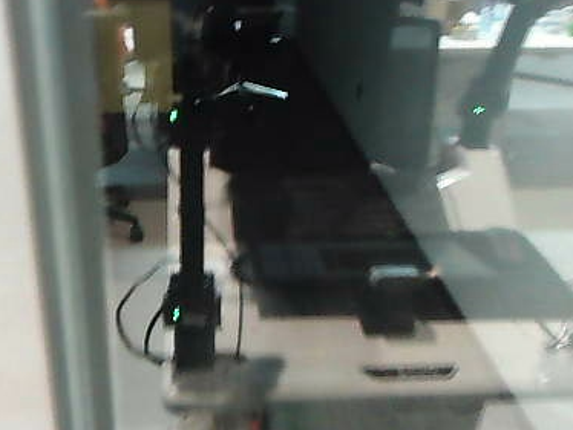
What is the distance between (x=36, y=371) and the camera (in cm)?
22.2

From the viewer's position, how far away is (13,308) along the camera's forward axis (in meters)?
0.211

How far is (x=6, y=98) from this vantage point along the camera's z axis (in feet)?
0.609

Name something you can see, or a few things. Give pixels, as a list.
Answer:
- grey frame bar [57,201]

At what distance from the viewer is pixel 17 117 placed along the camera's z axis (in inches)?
7.45
